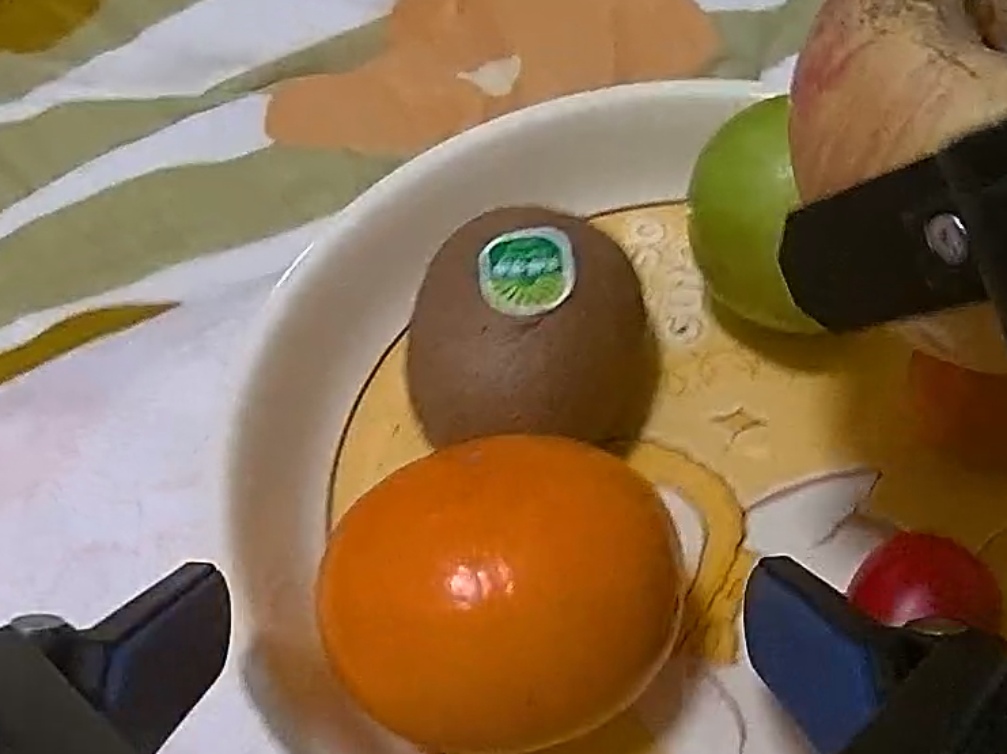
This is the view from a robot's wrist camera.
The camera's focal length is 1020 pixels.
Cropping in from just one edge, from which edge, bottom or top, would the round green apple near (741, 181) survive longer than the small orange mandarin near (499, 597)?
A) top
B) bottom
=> B
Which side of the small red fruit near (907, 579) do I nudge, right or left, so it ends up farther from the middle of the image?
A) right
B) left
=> B
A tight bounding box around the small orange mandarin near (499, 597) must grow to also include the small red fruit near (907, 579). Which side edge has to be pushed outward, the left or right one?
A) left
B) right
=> B
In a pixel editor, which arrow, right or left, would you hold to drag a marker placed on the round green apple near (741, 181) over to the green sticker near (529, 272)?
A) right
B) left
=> B
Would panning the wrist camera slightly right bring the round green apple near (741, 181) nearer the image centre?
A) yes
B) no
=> A
